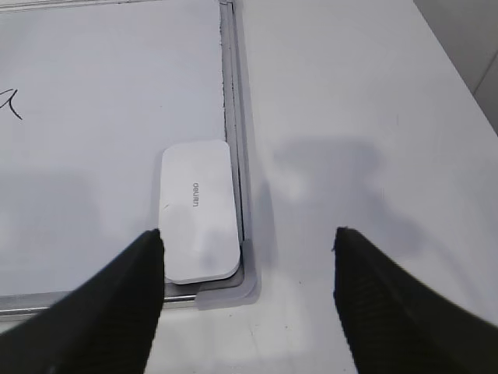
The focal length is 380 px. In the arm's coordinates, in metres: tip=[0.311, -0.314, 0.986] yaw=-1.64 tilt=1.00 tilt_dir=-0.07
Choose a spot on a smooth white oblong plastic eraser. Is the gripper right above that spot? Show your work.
Smooth white oblong plastic eraser: at (198, 211)
Going straight down, the gripper lands at: (242, 346)
Offset right in the image ≈ -0.036 m
Offset up in the image ≈ 0.095 m
Image right, in the arm's axes = (cos(yaw), sin(yaw)) = (cos(-1.64), sin(-1.64)) = (-0.069, -0.998)
Image up, in the arm's axes = (-sin(yaw), cos(yaw)) = (0.998, -0.069)
Move = offset right * image right + offset up * image up = -0.036 * (-0.069, -0.998) + 0.095 * (0.998, -0.069) = (0.097, 0.029) m
Target = tip + move = (0.311, -0.314) + (0.097, 0.029) = (0.408, -0.285) m
Length of the move = sqrt(0.097^2 + 0.029^2) = 0.101 m
Lined up (within 0.02 m)? 0.101 >= 0.02, so no
